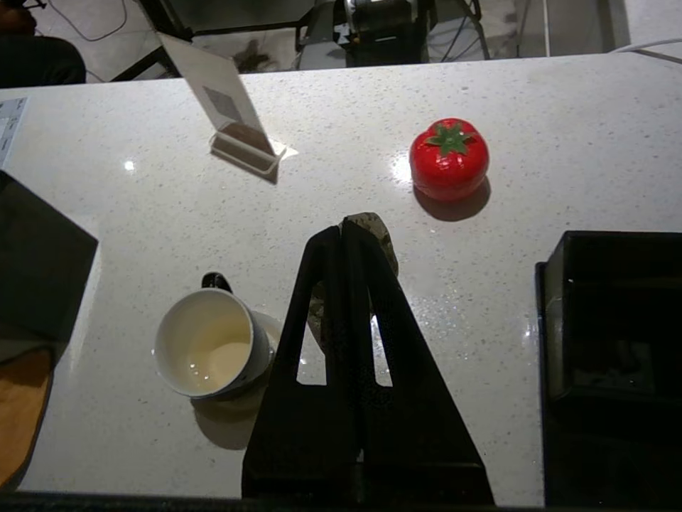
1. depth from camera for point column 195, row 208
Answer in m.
0.545 meters
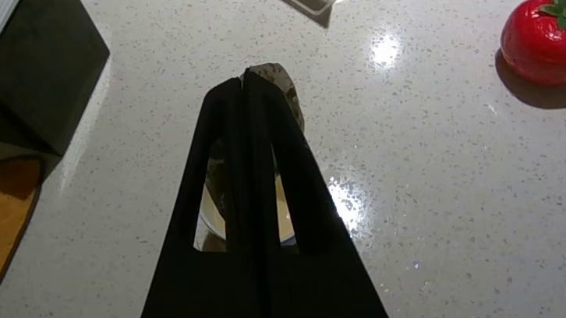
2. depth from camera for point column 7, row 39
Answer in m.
0.364 meters
